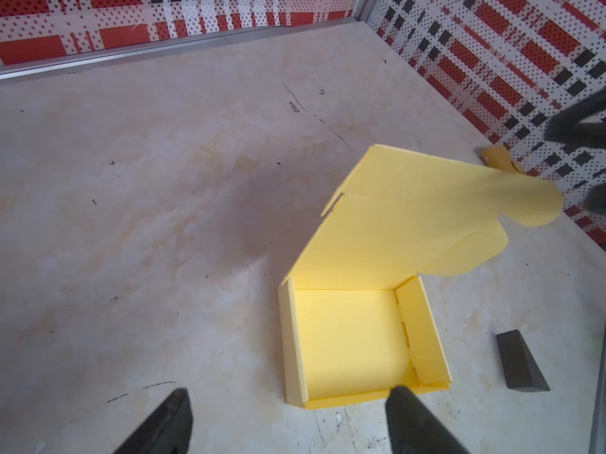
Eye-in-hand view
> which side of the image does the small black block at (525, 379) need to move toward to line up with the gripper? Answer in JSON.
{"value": "left"}
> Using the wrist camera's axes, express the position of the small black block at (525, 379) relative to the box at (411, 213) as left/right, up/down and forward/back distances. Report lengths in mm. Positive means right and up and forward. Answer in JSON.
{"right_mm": 178, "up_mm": -163, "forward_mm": 118}
